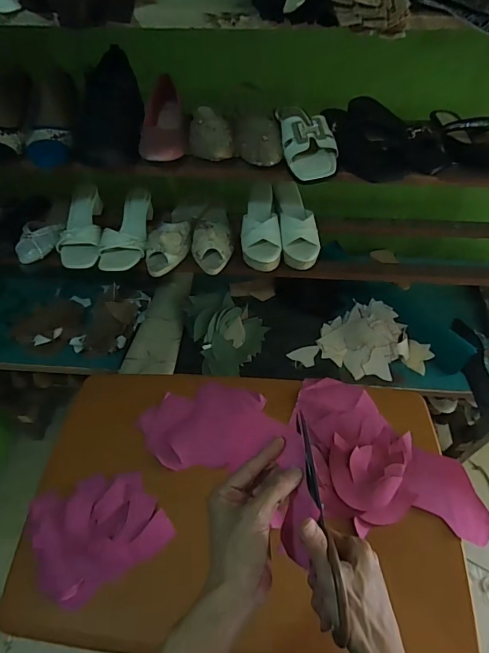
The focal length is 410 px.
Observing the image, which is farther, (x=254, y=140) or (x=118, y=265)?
(x=118, y=265)

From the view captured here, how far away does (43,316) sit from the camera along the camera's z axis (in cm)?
108.4

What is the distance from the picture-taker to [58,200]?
1.028 metres

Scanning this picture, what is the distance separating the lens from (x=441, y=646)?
0.621m

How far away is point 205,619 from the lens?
33.9 cm

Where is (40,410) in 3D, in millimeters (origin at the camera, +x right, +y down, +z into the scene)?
(-674, 276, 1371)

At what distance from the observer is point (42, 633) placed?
64.1 centimetres

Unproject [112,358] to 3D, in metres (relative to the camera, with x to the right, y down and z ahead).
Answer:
(-0.330, 0.080, 1.038)

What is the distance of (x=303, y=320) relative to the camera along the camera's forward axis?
1.087m

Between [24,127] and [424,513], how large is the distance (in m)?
0.940

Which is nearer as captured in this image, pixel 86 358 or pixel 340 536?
pixel 340 536

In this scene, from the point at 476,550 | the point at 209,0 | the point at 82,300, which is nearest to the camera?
the point at 209,0

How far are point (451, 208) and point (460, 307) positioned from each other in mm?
282

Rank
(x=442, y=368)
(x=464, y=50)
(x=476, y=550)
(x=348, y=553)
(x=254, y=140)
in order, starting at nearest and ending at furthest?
(x=348, y=553)
(x=254, y=140)
(x=464, y=50)
(x=442, y=368)
(x=476, y=550)

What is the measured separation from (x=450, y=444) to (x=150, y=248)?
1.147 meters

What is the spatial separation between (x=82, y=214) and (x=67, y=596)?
2.365 feet

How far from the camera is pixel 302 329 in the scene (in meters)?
1.068

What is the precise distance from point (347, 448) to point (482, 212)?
753 millimetres

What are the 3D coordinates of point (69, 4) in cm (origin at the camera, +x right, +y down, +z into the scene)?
(-21.3, -39.2, 50.5)

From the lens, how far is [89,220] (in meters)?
0.911

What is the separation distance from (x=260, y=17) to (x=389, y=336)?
0.695 metres

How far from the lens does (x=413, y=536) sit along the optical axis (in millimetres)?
691
